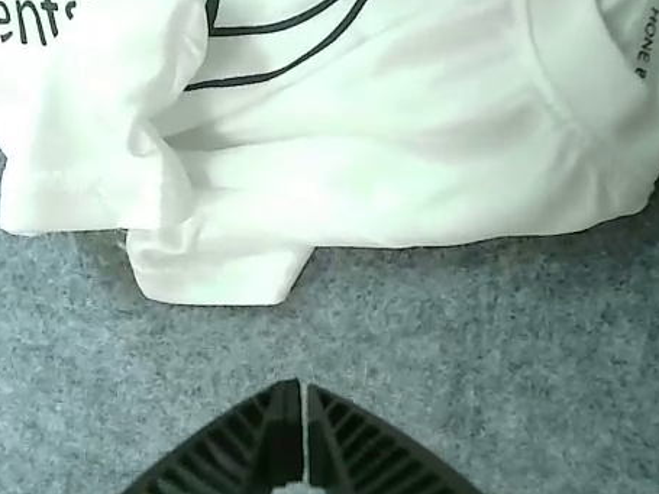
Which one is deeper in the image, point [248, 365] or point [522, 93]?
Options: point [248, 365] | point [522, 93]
point [248, 365]
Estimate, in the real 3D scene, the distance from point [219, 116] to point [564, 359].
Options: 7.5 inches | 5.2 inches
5.2 inches
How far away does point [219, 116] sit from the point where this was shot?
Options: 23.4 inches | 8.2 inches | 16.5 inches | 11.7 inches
8.2 inches
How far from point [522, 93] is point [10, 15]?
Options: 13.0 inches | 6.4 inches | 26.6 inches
6.4 inches
